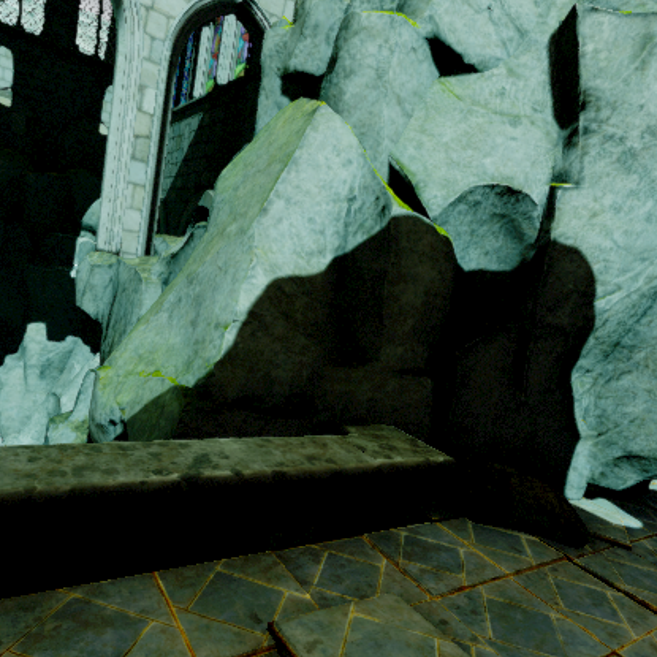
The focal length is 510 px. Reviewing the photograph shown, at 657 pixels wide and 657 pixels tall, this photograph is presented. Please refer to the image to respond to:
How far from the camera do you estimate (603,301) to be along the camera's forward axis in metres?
5.71

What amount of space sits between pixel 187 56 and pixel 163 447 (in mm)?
17379

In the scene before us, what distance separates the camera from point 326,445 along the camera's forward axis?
14.8 ft

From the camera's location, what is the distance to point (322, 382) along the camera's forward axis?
5.46m

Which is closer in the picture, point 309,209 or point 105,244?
point 309,209

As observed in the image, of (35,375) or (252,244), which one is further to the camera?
(35,375)

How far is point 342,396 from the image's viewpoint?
5.45 meters

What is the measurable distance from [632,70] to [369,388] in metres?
4.25

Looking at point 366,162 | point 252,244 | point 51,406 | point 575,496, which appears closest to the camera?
point 252,244

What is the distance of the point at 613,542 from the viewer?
5175 millimetres

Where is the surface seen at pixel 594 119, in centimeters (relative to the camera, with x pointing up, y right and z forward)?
(220, 283, 553)

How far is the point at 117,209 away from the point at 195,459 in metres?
7.08

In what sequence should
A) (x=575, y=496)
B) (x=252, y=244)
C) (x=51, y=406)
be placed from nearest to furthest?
(x=252, y=244), (x=575, y=496), (x=51, y=406)

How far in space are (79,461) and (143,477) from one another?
445mm

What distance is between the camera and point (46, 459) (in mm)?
3230

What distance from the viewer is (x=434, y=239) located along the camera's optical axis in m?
5.65

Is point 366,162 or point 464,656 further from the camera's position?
point 366,162

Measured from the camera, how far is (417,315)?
18.4 ft

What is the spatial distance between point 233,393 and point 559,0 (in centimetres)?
575

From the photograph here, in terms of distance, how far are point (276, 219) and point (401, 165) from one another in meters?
1.60

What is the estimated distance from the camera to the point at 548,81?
234 inches

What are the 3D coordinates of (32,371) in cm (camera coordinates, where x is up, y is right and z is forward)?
(-175, -1164, 2007)

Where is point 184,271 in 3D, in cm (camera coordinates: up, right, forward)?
(67, -175, 627)
